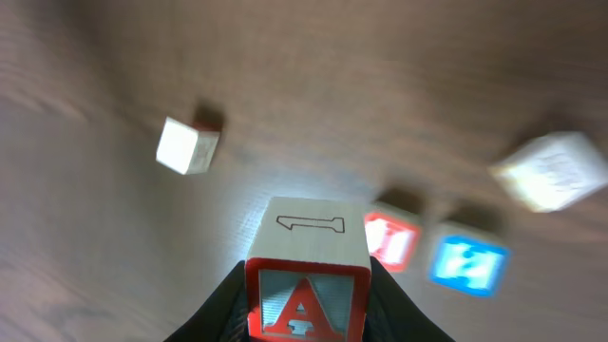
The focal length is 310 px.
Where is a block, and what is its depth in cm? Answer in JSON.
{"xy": [307, 265], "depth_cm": 7.1}
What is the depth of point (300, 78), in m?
0.22
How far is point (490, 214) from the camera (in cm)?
19.1
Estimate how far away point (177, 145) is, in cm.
22.0
